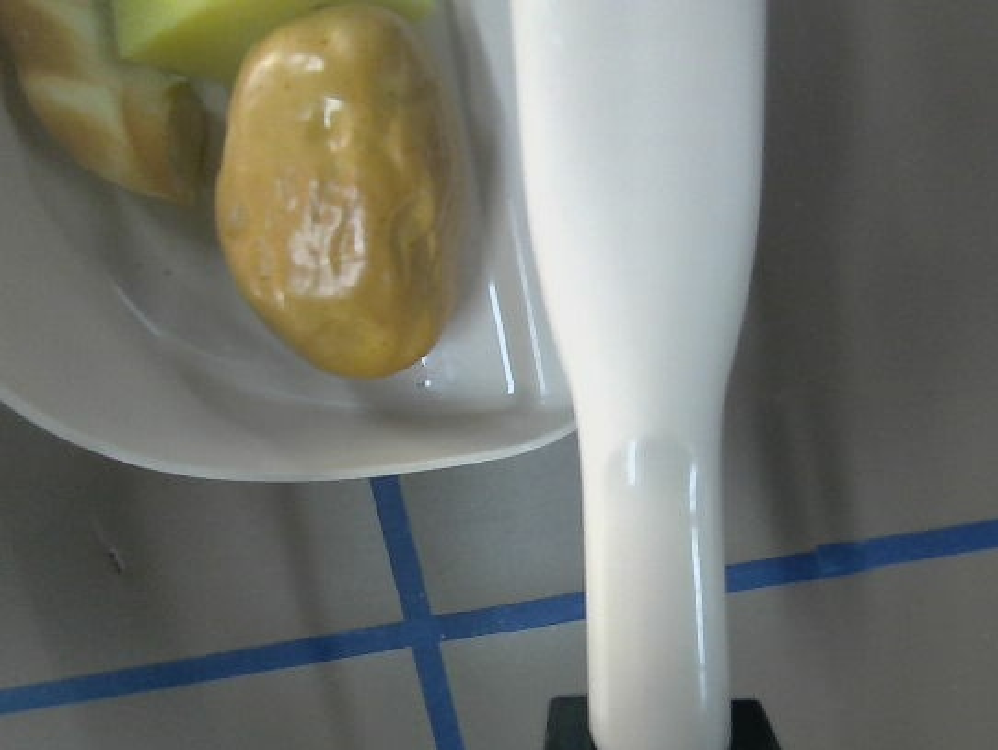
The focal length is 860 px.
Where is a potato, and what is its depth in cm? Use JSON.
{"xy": [337, 183], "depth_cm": 21.3}
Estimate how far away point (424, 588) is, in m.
0.29
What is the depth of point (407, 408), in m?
0.27
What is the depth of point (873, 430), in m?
0.27
